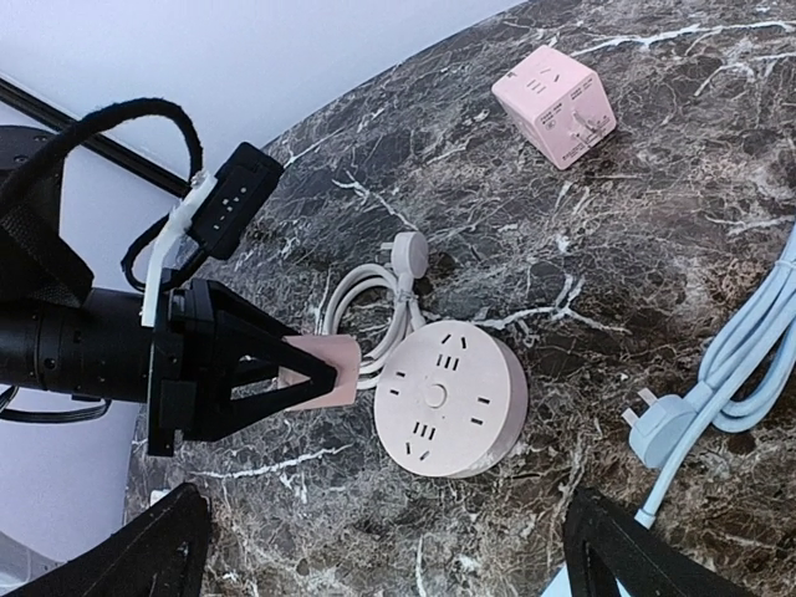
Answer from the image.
Prompt: If this image were displayed normally, would the pink plug show up on the left or right half?
Response: right

Prompt: To keep the pink plug in view, which half of the photo should you cover, the left or right?
Response: left

Prompt: In a y-up frame laid over the photo, is the y component of the offset vector from the pink plug toward the round pink socket hub positive or negative?
Response: negative

Prompt: After applying np.flipud to the image, which would appear lower, the pink plug or the round pink socket hub?
Response: the pink plug

